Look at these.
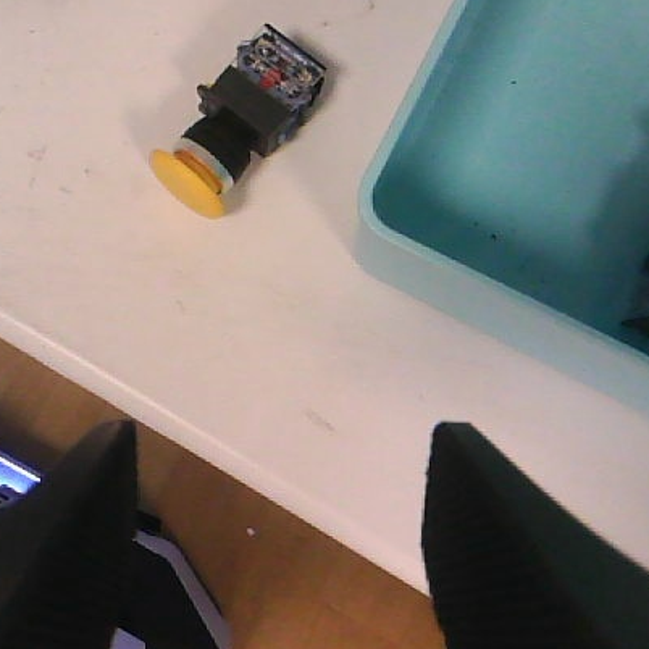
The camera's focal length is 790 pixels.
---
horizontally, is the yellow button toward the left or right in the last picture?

left

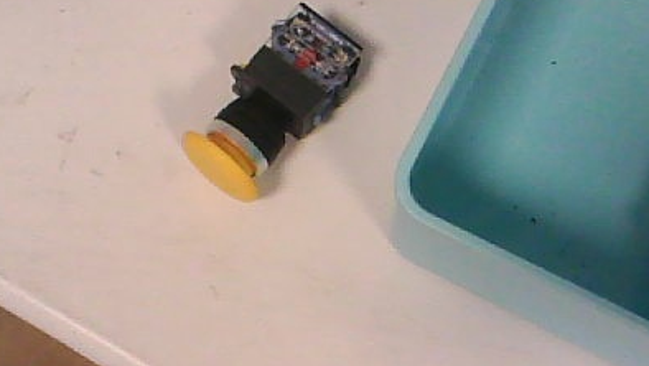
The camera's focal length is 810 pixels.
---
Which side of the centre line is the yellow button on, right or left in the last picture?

left

